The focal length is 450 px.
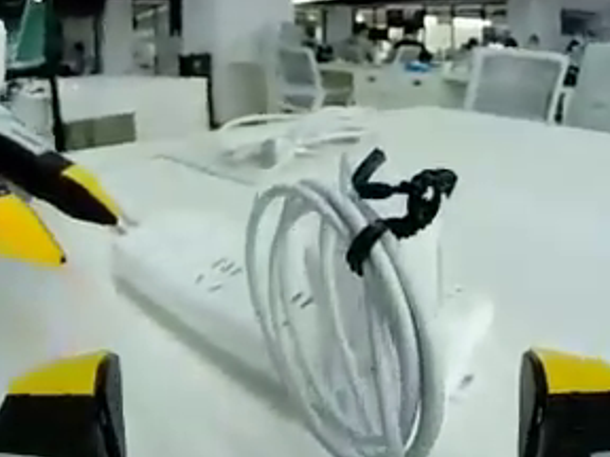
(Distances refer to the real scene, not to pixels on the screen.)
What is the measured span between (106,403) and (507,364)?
166mm

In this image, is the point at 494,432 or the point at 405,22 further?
the point at 405,22

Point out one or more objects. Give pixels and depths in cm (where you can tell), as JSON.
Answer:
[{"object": "coil", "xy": [335, 320]}, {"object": "power strip", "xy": [193, 273], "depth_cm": 22.3}]

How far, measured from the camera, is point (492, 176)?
0.46 meters

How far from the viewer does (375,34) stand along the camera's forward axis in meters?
4.84

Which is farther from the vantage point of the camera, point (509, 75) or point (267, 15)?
point (267, 15)

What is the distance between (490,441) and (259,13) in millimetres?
4939

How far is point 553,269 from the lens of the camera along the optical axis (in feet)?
0.86

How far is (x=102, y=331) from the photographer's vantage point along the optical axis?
0.714 feet

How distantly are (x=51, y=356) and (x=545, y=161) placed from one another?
22.69 inches

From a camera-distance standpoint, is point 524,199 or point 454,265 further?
point 524,199

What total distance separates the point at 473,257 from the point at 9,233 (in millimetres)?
276

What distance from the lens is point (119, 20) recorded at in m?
4.88

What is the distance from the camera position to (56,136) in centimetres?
167.6

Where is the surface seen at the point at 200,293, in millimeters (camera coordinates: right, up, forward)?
(-50, -32, 210)

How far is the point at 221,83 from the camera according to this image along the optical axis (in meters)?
4.49

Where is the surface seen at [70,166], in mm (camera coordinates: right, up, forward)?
(-142, 34, 243)

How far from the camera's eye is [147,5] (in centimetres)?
495.6
